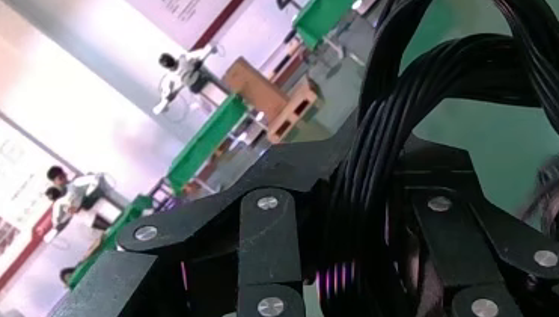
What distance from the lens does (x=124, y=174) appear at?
826.9cm

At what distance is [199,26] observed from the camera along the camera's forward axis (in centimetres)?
800.9

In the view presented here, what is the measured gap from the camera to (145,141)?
8.174m

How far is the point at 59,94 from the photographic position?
799.8cm

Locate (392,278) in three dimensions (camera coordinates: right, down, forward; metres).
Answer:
(0.022, 0.023, 0.127)

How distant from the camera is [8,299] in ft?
27.873

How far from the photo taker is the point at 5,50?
25.787 ft

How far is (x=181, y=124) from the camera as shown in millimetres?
8105

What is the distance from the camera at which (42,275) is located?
27.687ft

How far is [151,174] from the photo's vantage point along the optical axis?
27.151 ft
